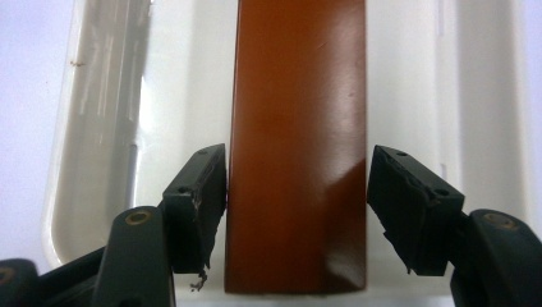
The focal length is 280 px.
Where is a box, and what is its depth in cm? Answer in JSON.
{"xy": [294, 77], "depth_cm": 8.6}
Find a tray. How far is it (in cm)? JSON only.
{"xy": [96, 127], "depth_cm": 11.9}
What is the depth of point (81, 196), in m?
0.11
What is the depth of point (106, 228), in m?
0.13
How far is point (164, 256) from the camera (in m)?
0.05
